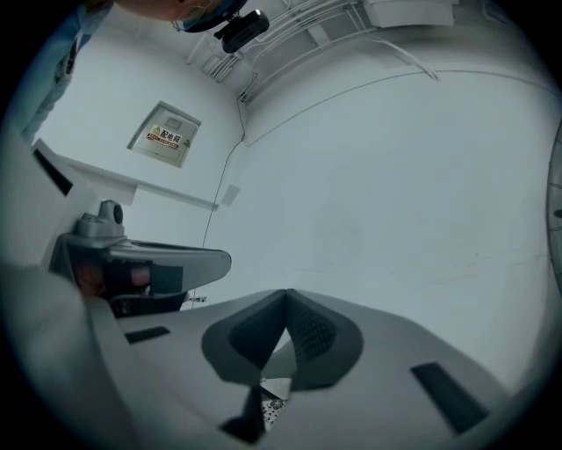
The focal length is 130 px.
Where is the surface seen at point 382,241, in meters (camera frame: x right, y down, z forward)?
(0.389, 0.071, 0.445)

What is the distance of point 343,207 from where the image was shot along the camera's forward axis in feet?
1.89

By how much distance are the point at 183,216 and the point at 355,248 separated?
1.19 metres

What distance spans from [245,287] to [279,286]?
11.51 inches

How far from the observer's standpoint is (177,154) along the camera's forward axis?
0.90m

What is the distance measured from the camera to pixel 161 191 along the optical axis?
0.80m

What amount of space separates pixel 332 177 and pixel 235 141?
4.175 ft

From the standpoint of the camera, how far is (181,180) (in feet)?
2.92

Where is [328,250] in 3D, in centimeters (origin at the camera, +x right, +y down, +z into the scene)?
(20.7, 12.5, 57.2)

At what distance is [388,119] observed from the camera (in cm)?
49.1

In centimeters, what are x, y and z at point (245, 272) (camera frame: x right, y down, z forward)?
(-25.6, 34.2, 86.2)

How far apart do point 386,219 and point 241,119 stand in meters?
1.93

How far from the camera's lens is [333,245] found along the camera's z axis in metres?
0.57

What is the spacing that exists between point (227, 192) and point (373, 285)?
1.23 m

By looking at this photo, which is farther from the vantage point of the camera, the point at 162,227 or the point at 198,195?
the point at 198,195

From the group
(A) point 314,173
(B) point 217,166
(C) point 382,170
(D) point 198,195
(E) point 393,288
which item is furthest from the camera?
(B) point 217,166

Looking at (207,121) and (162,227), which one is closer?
(162,227)

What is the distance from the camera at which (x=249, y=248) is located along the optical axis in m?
0.90

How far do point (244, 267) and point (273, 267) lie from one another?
26.9 cm

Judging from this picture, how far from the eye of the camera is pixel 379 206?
47.8 centimetres

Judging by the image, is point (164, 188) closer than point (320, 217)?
No

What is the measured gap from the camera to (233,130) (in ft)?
4.37

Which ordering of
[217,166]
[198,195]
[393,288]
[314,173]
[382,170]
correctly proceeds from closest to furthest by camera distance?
[393,288] → [382,170] → [314,173] → [198,195] → [217,166]
